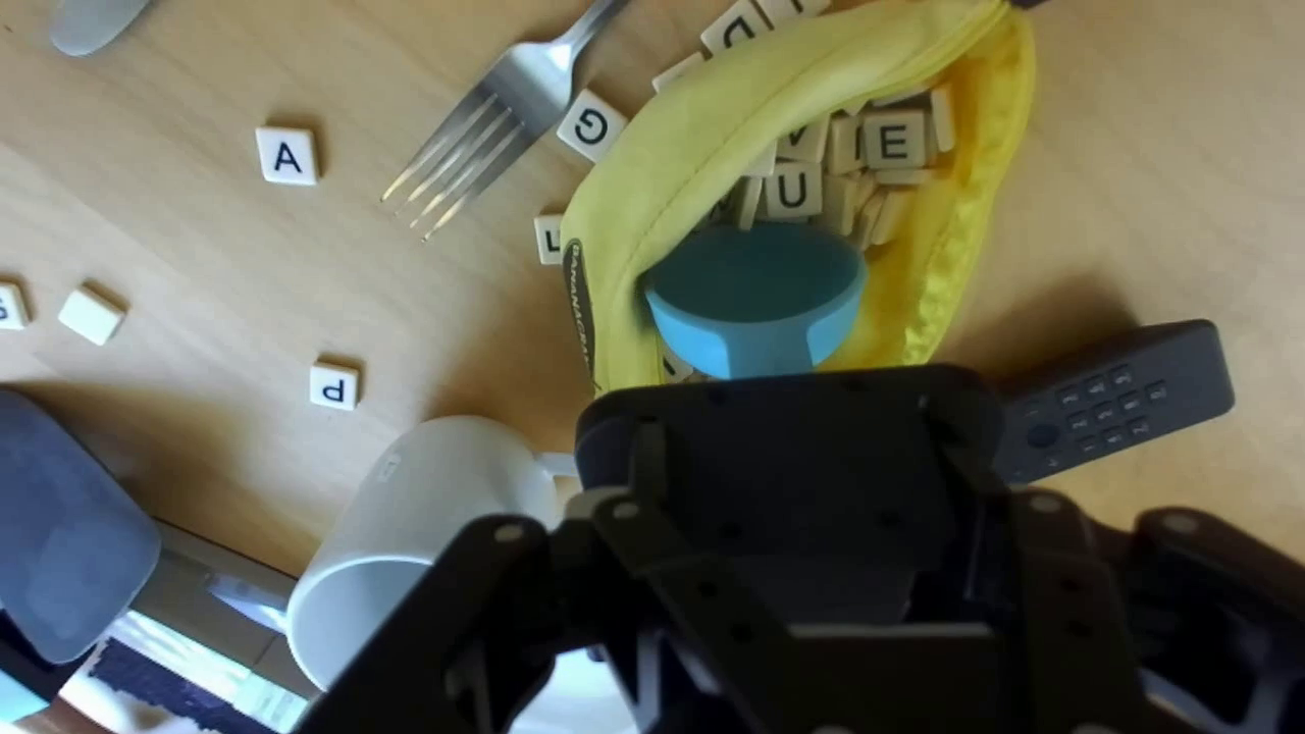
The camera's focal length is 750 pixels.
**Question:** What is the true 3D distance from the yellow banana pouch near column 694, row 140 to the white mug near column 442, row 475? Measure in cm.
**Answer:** approximately 14.4 centimetres

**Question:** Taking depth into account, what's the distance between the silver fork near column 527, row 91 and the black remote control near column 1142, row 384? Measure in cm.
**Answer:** approximately 24.6 centimetres

